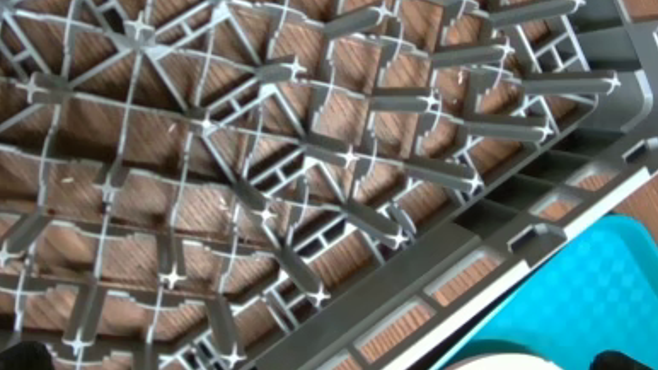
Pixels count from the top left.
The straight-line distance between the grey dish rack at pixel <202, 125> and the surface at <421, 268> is 16 cm.
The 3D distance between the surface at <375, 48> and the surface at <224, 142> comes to 12 cm.
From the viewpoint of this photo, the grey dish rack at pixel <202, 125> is 33 cm away.
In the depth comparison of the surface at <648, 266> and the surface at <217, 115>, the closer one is the surface at <217, 115>.
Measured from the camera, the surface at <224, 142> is 34 cm away.
